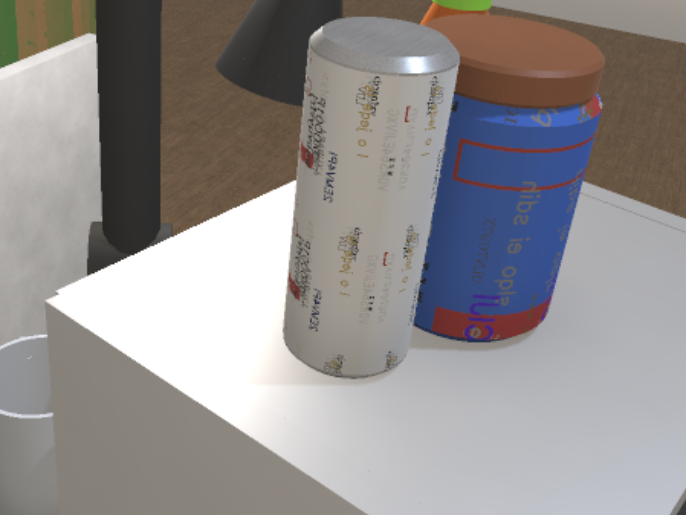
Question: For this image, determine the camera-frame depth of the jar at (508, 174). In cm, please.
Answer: 34.3 cm, roughly.

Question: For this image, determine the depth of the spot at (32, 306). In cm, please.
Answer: 98.1 cm, roughly.

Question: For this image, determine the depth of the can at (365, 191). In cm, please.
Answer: 31.3 cm, roughly.

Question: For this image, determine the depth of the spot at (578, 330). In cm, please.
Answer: 40.8 cm, roughly.

